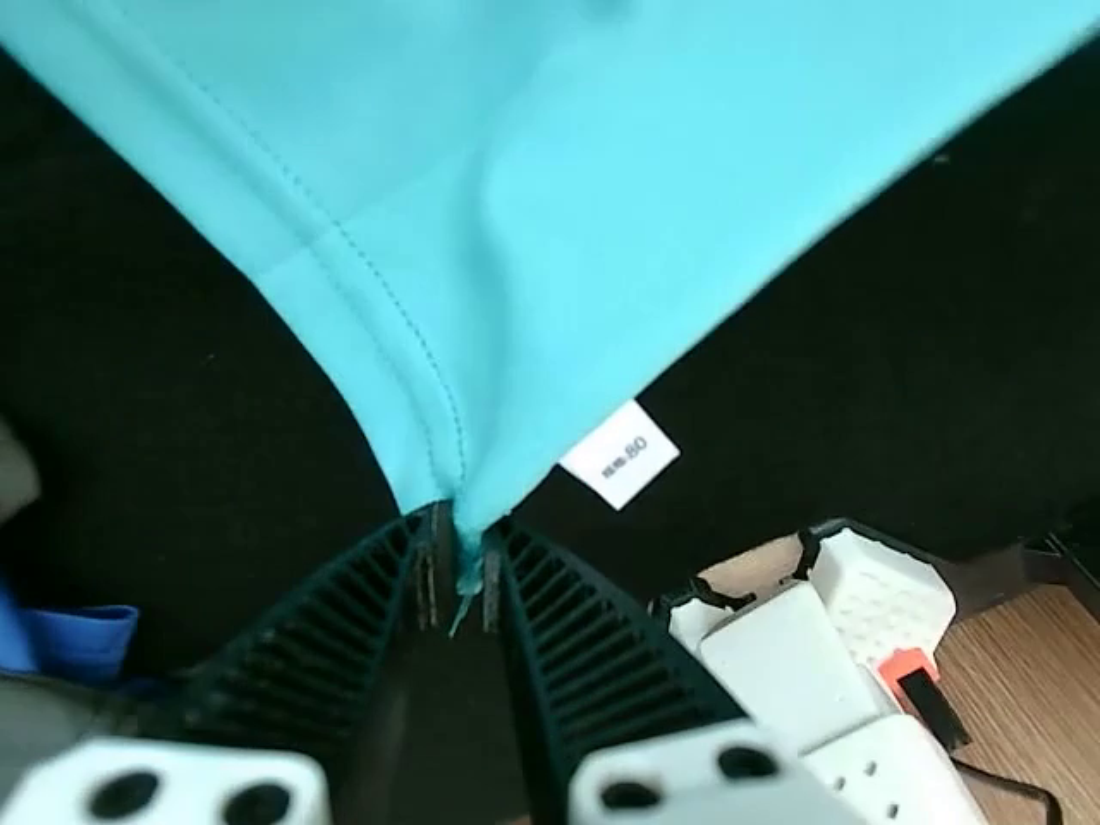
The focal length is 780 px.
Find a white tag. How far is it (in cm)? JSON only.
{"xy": [619, 454], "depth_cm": 22.1}
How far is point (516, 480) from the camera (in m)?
0.140
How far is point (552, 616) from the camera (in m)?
0.102
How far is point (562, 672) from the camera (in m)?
0.092
